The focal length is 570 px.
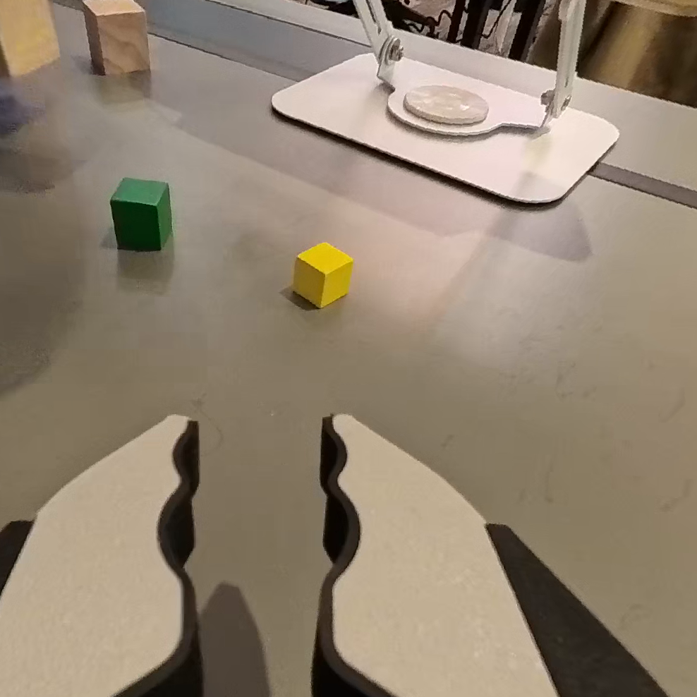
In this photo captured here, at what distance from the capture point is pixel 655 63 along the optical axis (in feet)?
4.794

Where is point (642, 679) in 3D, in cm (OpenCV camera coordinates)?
(3.5, 4.1, 6.8)

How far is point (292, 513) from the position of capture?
200 millimetres

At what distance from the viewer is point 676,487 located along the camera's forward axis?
0.240 metres

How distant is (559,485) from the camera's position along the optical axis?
0.231m

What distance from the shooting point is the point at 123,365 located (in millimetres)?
243

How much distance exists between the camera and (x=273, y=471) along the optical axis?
0.697 ft

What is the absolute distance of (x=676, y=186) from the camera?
44.9 centimetres

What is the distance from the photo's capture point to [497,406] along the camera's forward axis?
0.260 metres

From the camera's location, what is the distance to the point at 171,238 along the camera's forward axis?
32.4 centimetres

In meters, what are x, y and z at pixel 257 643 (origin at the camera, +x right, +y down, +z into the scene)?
(-0.029, 0.093, 0.160)
